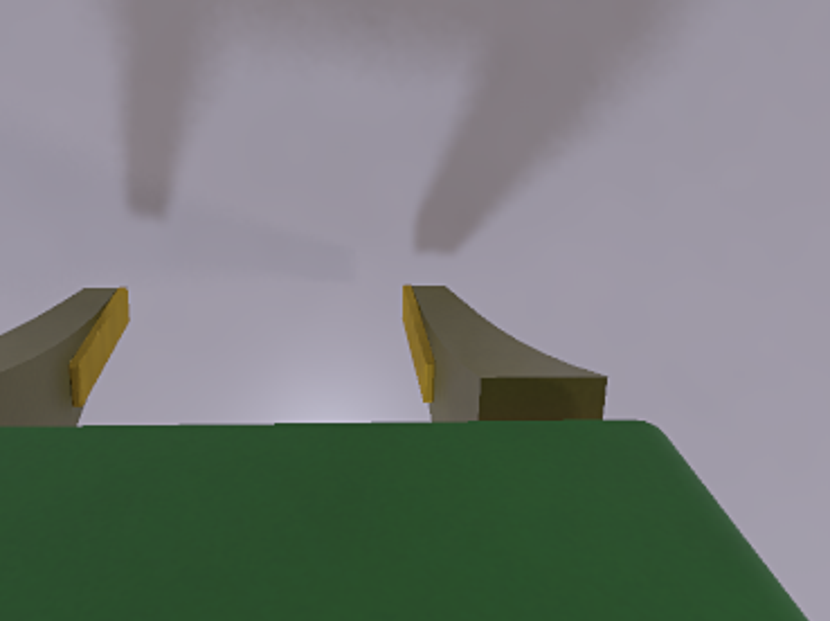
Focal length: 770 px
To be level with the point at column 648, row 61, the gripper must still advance 1 cm.
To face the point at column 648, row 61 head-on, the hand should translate 7 cm to the right and 4 cm up.
